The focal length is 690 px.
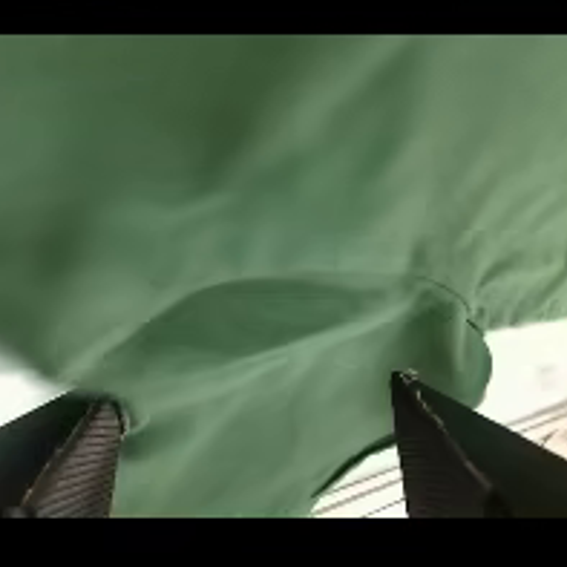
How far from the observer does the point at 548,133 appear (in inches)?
8.92

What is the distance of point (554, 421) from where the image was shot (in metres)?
0.52

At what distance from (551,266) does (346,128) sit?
175 millimetres

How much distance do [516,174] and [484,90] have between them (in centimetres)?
5.1

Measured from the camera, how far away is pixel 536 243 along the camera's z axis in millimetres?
280

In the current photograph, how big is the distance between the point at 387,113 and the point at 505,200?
0.09 metres

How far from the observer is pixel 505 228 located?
25.5 cm

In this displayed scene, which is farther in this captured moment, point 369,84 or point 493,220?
point 493,220

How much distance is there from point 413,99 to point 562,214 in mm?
130

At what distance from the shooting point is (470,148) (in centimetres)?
20.5

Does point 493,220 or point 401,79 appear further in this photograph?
point 493,220

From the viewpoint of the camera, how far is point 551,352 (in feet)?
1.29

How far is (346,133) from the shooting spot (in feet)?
0.56

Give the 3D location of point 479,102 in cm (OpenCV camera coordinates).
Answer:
(5.4, -5.0, 19.2)

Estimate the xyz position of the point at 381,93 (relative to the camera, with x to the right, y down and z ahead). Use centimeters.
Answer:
(2.3, -4.6, 16.7)

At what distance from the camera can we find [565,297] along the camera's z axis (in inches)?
13.59

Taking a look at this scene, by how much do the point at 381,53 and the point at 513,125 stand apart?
0.07m

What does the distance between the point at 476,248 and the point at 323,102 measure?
116 mm

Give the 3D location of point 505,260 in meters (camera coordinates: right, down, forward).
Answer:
(0.087, -0.009, 0.273)

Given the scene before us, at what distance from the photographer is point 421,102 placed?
178 mm
